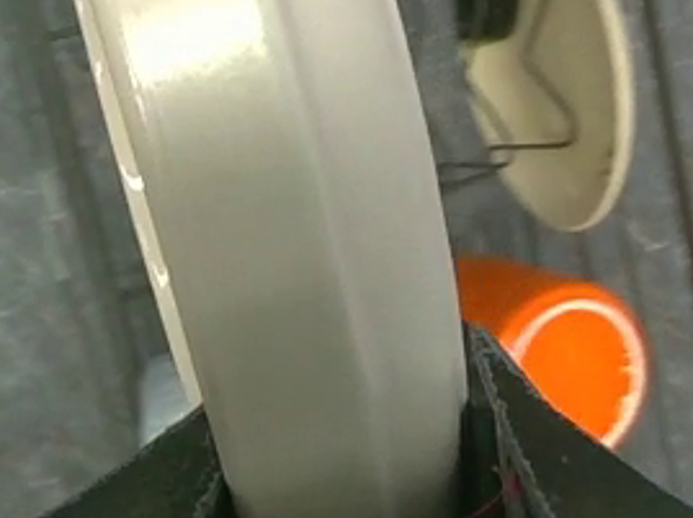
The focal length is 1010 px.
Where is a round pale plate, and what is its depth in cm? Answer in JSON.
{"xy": [570, 24], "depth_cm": 41.7}
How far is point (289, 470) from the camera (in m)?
0.094
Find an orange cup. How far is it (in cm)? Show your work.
Position in the image: (565, 328)
Edges: (493, 259), (641, 406)
Size in the image = sqrt((641 - 493)^2 + (406 - 259)^2) = 209 px
True size ≈ 9.1 cm
Depth = focal length * true size / size in the image = 1010 * 9.1 / 209 = 44.0 cm
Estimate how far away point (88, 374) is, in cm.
43.3
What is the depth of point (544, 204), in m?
0.458
